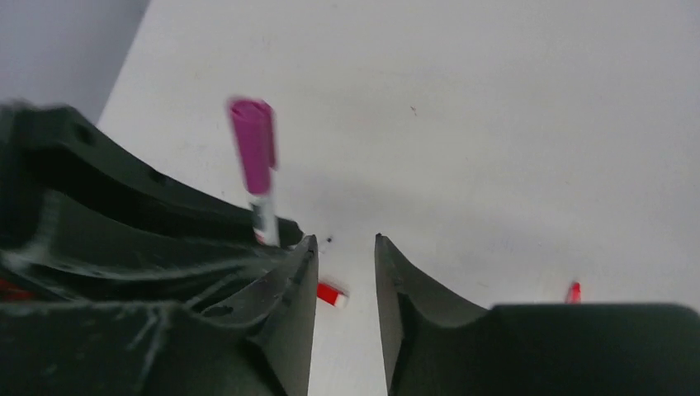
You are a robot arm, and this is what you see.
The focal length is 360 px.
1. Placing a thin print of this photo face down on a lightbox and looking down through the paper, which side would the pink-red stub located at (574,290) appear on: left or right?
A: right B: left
B
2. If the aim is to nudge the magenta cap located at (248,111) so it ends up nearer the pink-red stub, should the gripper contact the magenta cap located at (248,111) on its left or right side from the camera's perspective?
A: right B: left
B
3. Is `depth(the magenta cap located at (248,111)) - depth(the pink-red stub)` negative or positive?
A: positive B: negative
B
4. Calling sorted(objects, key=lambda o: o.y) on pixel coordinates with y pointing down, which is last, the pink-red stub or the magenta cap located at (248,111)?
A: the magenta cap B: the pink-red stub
B
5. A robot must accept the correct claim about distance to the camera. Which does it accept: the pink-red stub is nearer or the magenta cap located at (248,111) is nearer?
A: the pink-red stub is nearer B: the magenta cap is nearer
B
